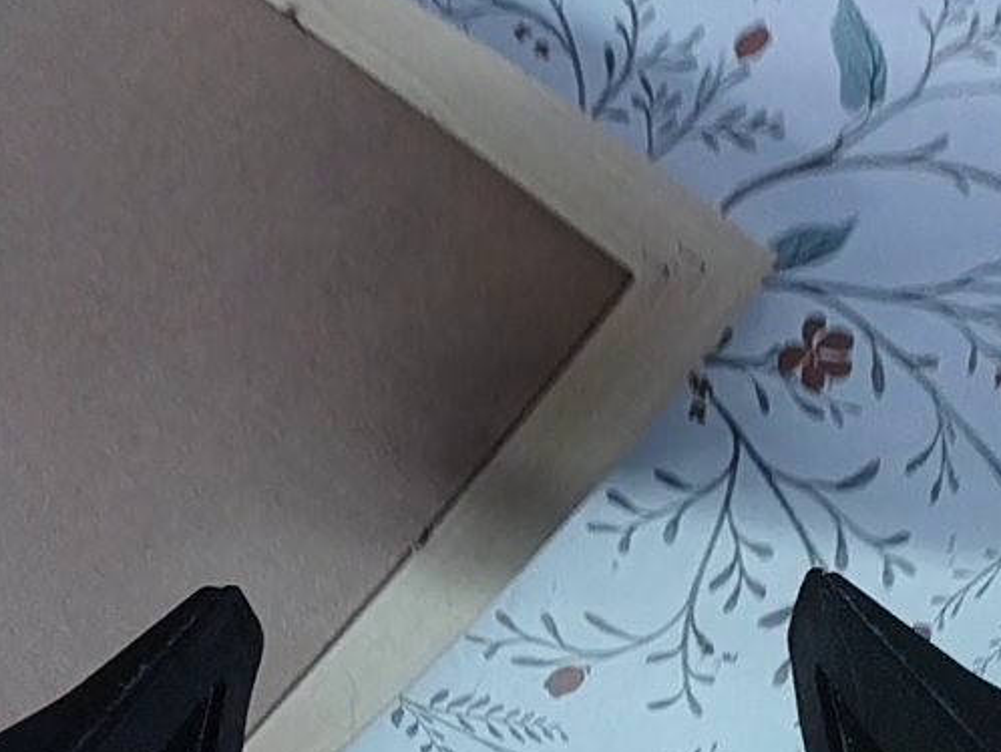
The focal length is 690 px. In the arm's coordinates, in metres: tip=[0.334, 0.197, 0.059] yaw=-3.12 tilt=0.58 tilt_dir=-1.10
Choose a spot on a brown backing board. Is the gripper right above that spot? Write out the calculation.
Brown backing board: pixel (210, 316)
Where the gripper would land: (582, 532)
Offset right in the image: about -0.081 m
Offset up in the image: about 0.049 m
Image right, in the arm's axes = (cos(yaw), sin(yaw)) = (cos(-3.12), sin(-3.12)) = (-1.000, -0.022)
Image up, in the arm's axes = (-sin(yaw), cos(yaw)) = (0.022, -1.000)
Move = offset right * image right + offset up * image up = -0.081 * (-1.000, -0.022) + 0.049 * (0.022, -1.000) = (0.082, -0.047) m
Goal = tip + move = (0.334, 0.197) + (0.082, -0.047) = (0.416, 0.150) m
Length of the move = sqrt(0.082^2 + (-0.047)^2) = 0.095 m
Lined up (within 0.02 m)? 0.095 >= 0.02, so no
